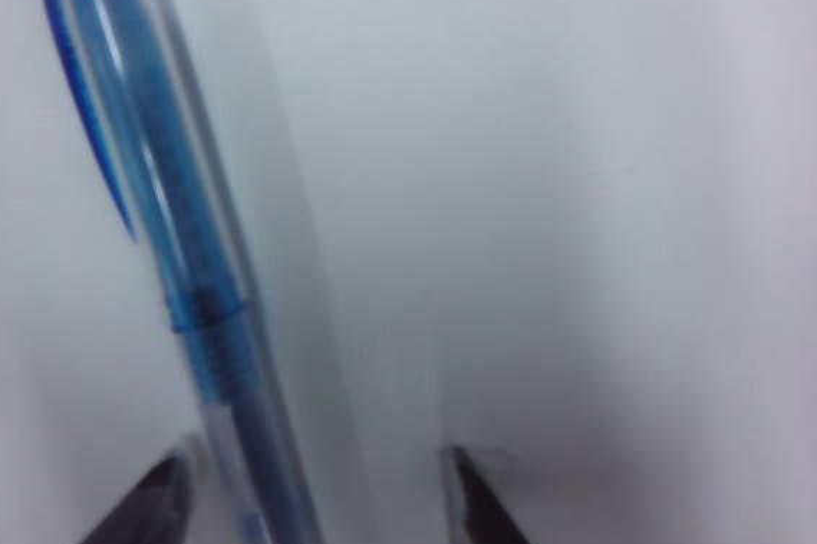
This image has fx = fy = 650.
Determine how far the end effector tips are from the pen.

4.1 centimeters

